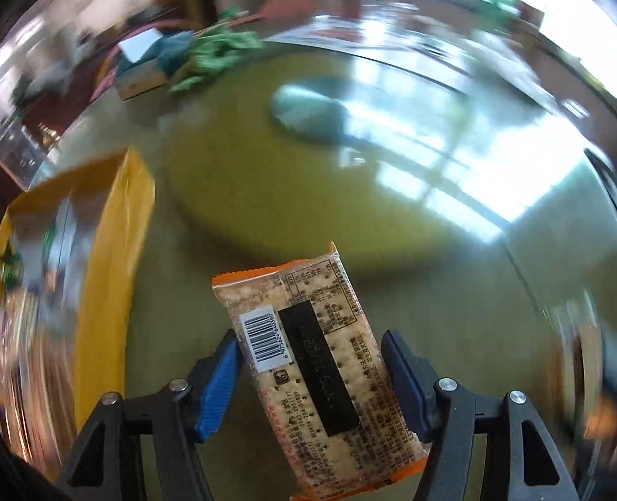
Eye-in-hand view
**Question:** So how far is the yellow box seen at x=103, y=277 from pixel x=147, y=206?
**Answer:** 0.071m

**Question:** Distance of pixel x=374, y=447 from the lens?
**Answer:** 0.078m

**Question:** Which is more close to camera, pixel x=212, y=392 or the rectangular cracker pack seen at x=316, y=360?
**Answer:** Pixel x=212, y=392

**Question:** whats closer to the camera pixel x=147, y=206 or the yellow box seen at x=103, y=277
**Answer:** The yellow box seen at x=103, y=277

**Question:** Depth of pixel x=413, y=181 from the viewer?
**Answer:** 0.179m

**Question:** Not the pixel distance, the real one: how far is the rectangular cracker pack seen at x=316, y=360 from pixel x=451, y=130?
**Answer:** 0.242m

**Question:** how far is it pixel x=413, y=181 to pixel x=464, y=104
**Answer:** 0.173m

